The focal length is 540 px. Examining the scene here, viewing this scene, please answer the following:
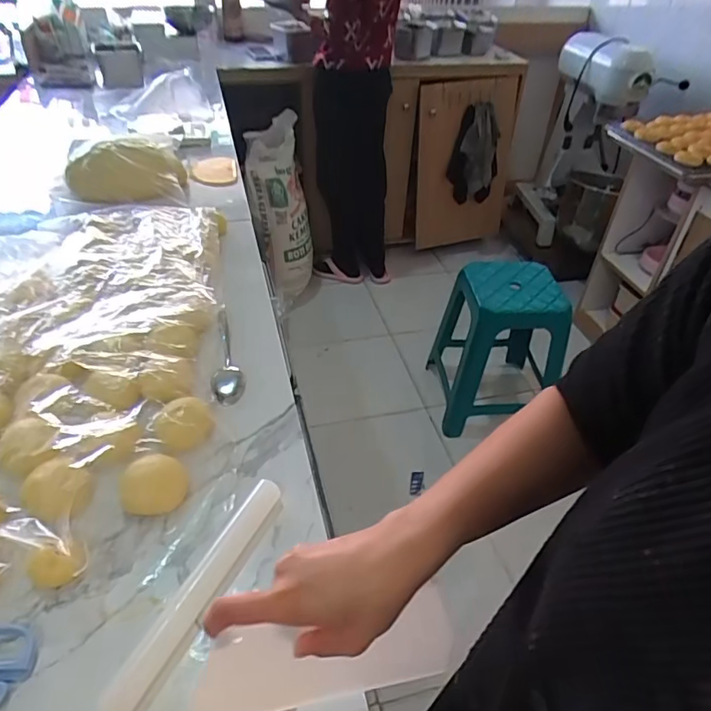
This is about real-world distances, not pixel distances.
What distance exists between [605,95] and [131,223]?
6.572 feet

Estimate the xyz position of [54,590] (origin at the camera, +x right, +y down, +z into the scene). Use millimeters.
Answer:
(-263, 206, 471)

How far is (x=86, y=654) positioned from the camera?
0.439 metres

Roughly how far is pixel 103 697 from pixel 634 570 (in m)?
0.401

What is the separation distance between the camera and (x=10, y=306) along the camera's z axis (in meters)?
0.714

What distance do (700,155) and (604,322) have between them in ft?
2.206

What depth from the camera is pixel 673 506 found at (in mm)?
222

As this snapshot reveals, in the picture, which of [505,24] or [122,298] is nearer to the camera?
[122,298]

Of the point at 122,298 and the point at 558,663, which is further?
the point at 122,298

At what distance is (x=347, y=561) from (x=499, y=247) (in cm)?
265.7

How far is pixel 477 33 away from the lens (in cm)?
220.1

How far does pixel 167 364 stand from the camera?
0.639 metres

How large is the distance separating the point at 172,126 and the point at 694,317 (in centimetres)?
135.6

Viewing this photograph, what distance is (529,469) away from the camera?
0.396 meters

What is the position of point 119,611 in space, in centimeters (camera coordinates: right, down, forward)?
(-20.4, 22.1, 46.6)

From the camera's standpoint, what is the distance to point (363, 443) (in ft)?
5.711

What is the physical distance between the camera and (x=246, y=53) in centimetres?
201.5

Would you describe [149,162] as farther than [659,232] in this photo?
No

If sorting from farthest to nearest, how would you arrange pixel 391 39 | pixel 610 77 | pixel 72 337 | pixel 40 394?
pixel 610 77 → pixel 391 39 → pixel 72 337 → pixel 40 394

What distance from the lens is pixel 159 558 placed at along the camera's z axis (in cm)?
50.1

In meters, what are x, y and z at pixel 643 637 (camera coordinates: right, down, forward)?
(0.118, 0.116, 0.222)

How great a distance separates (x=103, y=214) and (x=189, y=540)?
683 millimetres

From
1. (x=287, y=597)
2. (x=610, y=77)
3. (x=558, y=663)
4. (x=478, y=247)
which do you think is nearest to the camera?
(x=558, y=663)
